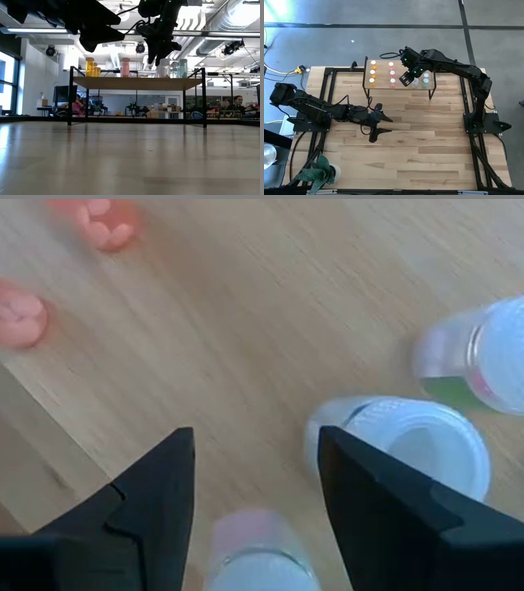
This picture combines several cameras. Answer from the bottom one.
vertical offset, wrist-cam image, gripper line to the pale bottle seen at (x=254, y=564)
Use metres. -> down 0.027 metres
vertical offset, wrist-cam image, gripper line to the shelf board seen at (x=228, y=302)
Use metres. -> up 0.022 metres
Estimate the camera's range to the shelf board seen at (x=228, y=302). Use metres. -> 0.163 metres
Determine the left-right offset of the shelf board seen at (x=228, y=302) from the fingertips. Use metres. -> left 0.009 metres
